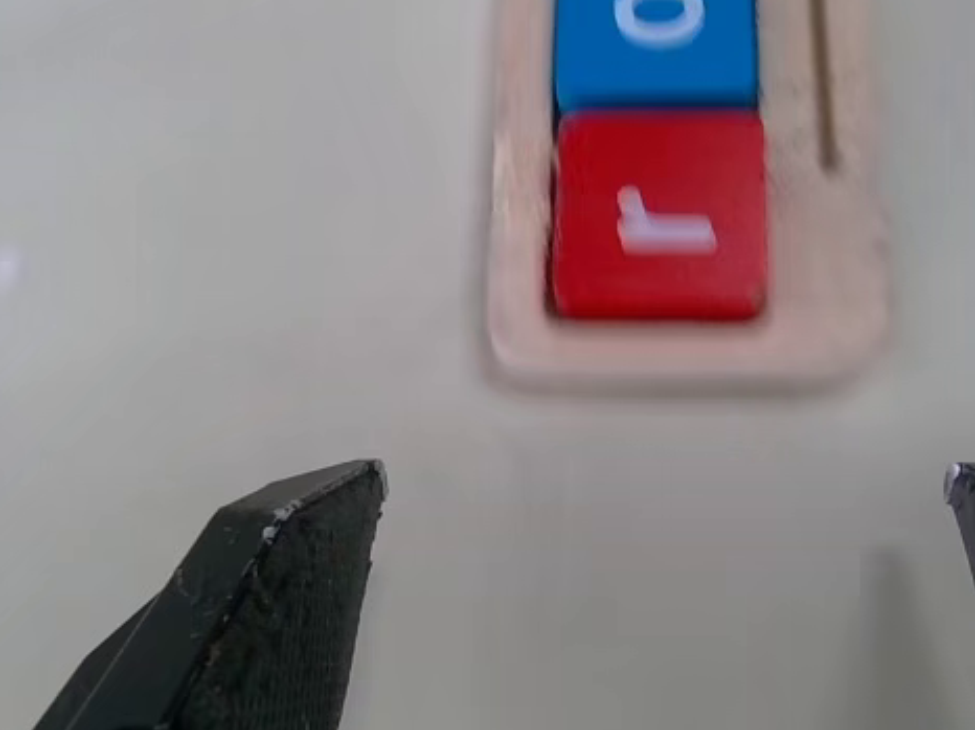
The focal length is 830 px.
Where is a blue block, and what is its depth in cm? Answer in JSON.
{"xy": [655, 15], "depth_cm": 13.0}
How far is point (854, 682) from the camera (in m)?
0.11
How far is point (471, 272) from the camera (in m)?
0.13
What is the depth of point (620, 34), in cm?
12.9
